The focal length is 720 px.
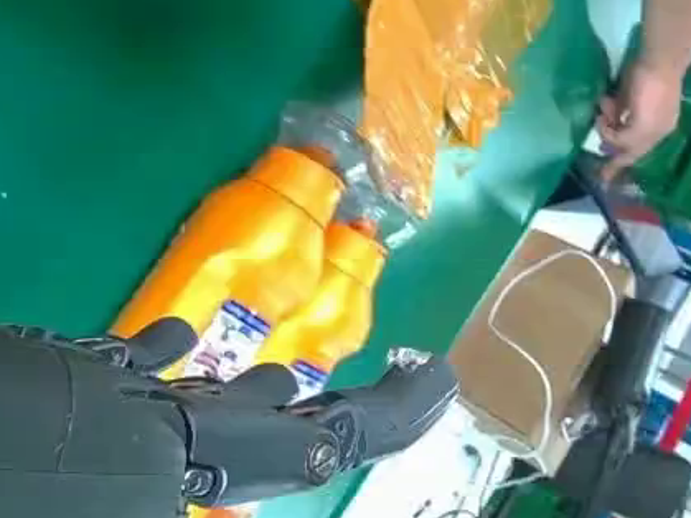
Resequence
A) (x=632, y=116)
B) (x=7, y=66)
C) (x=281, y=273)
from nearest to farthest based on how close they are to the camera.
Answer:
(x=7, y=66)
(x=281, y=273)
(x=632, y=116)

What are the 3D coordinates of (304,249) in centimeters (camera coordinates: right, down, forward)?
(-2.3, -0.5, 38.2)

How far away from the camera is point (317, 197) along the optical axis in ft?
1.264

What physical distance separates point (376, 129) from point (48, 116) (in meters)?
0.169

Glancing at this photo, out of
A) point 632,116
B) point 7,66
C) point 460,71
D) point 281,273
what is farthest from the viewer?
point 632,116

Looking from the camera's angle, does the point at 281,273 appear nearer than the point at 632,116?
Yes

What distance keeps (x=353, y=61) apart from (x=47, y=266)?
22.6cm

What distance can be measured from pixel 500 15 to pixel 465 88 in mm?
65

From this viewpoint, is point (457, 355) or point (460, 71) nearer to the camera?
point (460, 71)

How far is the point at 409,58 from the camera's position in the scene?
0.438 metres

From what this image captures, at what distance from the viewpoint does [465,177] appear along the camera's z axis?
0.642 m

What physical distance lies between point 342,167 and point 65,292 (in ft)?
0.525

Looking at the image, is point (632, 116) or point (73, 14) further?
point (632, 116)

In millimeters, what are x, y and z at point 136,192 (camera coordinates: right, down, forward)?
(-107, -34, 355)

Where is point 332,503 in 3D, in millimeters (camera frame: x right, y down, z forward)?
(-15, 248, 742)

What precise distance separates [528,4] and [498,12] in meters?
0.053

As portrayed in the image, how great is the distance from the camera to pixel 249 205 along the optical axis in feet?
1.213

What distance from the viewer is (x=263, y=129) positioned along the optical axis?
408 millimetres

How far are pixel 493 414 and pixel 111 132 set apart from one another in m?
0.564

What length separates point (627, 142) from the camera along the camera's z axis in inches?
31.53

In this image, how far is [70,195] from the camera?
1.065ft

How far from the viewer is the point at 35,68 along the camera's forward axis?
0.930 feet

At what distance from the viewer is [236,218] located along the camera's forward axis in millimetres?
366
